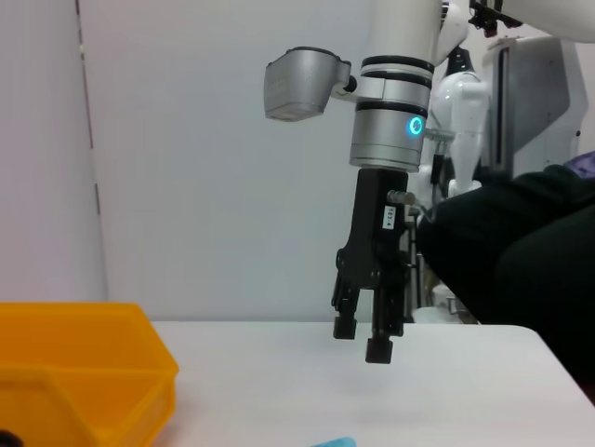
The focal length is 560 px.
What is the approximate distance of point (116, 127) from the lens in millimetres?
803

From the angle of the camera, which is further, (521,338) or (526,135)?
(526,135)

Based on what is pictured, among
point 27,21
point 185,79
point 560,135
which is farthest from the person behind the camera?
point 560,135

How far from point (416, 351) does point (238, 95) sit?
0.404 metres

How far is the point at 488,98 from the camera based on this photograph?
180.3cm

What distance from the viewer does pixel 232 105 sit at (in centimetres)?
77.2

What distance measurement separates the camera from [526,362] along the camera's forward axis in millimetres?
635

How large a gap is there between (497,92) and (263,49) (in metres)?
1.391

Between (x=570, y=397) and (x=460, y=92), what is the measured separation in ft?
4.557

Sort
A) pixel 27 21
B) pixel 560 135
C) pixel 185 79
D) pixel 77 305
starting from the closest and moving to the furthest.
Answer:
pixel 77 305 < pixel 27 21 < pixel 185 79 < pixel 560 135

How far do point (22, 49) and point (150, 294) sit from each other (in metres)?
0.369

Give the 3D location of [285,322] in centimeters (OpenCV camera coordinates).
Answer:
(-0.7, 13.6, 79.2)

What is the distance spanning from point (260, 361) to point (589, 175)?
33.79 inches

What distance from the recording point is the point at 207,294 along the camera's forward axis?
0.827m

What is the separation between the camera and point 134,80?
78.7cm

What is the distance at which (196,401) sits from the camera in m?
0.575

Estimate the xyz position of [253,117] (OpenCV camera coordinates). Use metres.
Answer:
(-0.051, -0.147, 0.770)

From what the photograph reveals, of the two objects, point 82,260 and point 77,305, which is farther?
point 82,260

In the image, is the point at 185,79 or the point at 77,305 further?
the point at 185,79

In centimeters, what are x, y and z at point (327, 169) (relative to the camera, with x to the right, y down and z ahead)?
(5.0, -7.6, 76.8)

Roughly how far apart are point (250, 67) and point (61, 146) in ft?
0.874

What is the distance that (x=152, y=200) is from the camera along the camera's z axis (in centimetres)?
81.5

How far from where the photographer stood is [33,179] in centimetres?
67.5
